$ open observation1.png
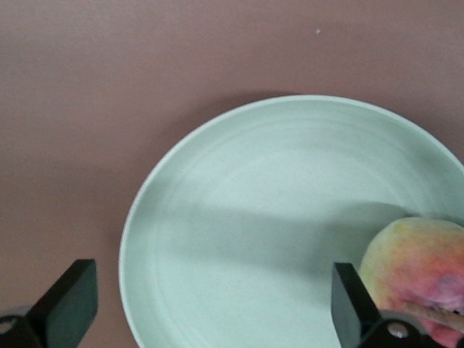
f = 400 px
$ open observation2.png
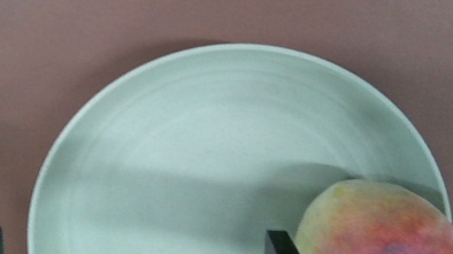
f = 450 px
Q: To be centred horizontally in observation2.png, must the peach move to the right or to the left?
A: left
